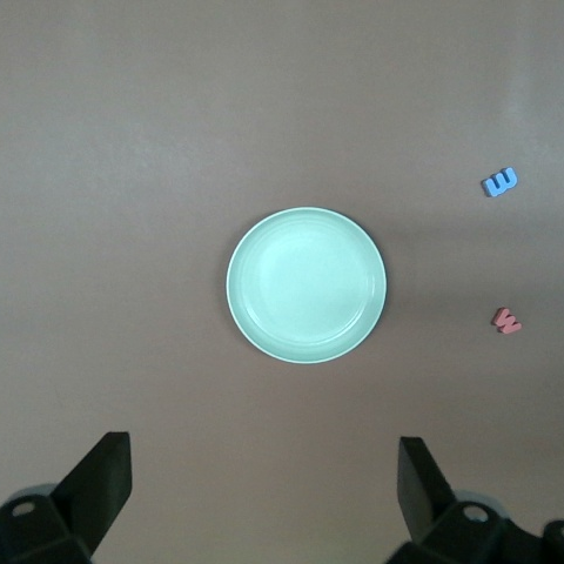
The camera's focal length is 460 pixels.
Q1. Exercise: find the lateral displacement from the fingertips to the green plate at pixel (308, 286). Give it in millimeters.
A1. right: 28 millimeters

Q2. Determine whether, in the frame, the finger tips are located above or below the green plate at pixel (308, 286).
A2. below

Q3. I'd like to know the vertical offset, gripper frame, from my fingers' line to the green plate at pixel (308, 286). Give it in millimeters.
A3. up: 26 millimeters

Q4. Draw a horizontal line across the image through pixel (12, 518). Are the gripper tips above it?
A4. yes

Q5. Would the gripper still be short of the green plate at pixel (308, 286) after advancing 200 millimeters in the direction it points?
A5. yes

